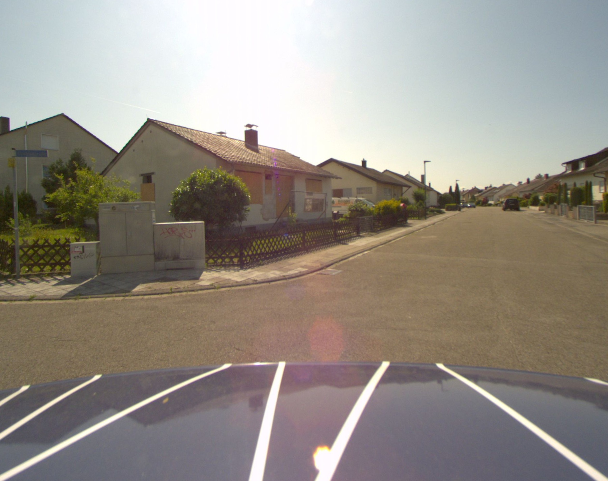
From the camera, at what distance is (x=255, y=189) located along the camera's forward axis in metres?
15.3

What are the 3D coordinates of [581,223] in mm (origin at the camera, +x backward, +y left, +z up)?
(-21106, -17726, 1178)

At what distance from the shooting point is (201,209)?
9.82 metres

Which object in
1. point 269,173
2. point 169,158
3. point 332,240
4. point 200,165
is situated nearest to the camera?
point 332,240

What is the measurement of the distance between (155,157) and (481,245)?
15.1 meters

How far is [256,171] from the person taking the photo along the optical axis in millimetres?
15208

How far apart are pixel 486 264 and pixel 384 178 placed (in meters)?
28.8

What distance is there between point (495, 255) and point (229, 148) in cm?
1334

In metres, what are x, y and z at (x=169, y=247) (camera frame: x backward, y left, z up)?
(-6.87, 3.10, -0.15)

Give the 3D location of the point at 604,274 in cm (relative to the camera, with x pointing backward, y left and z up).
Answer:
(-751, -670, -72)

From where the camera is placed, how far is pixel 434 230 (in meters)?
18.8

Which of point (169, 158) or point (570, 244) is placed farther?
point (169, 158)

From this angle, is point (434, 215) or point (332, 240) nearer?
point (332, 240)

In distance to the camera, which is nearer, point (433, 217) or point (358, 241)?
point (358, 241)

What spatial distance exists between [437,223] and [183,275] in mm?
21252

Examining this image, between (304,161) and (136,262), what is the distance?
18537 millimetres

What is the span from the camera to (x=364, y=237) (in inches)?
584

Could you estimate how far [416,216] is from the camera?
3090 cm

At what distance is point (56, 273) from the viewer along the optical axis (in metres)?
7.00

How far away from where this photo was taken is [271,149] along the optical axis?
23.7 metres

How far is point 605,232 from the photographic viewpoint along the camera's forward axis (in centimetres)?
1566

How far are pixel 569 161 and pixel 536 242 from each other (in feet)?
154

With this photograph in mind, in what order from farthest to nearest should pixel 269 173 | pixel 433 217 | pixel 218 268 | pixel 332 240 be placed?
pixel 433 217 > pixel 269 173 > pixel 332 240 > pixel 218 268
